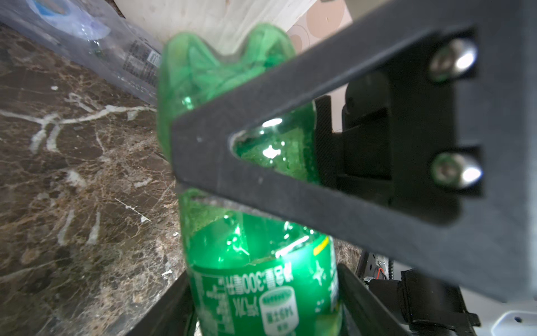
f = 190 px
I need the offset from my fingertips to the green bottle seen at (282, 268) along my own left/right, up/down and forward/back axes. Right: 6mm, up: 32mm, back: 20mm
